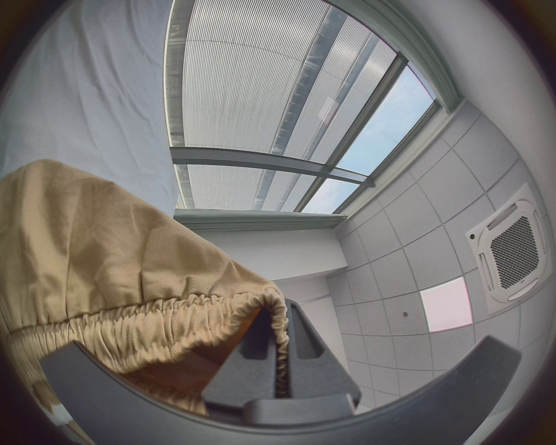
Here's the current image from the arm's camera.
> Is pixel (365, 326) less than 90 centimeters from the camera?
Nope.
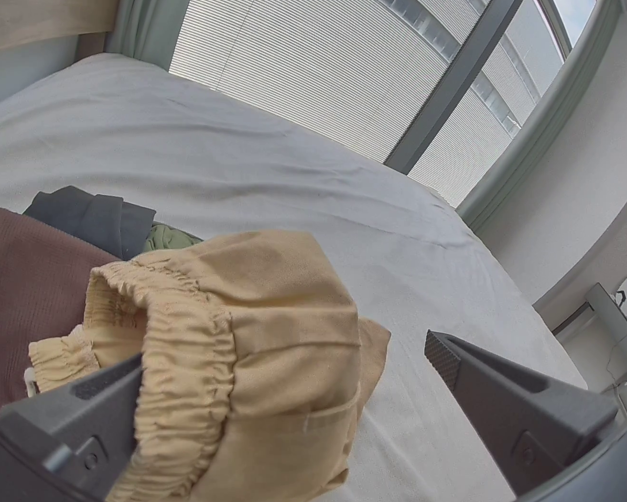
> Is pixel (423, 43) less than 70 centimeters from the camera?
Nope.
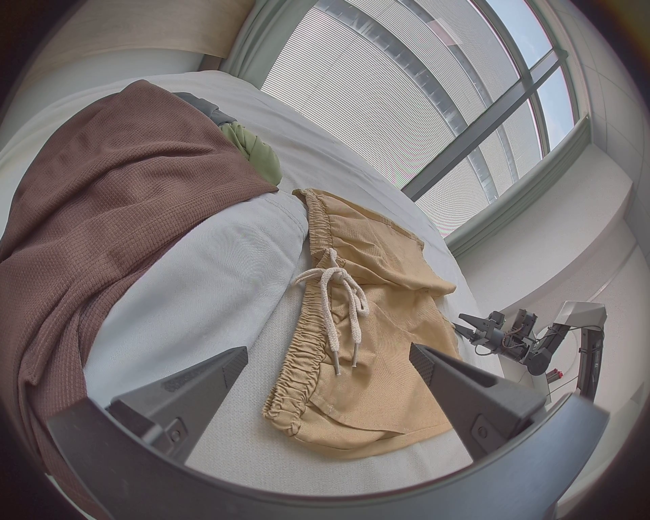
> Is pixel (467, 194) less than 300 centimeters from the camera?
Yep.
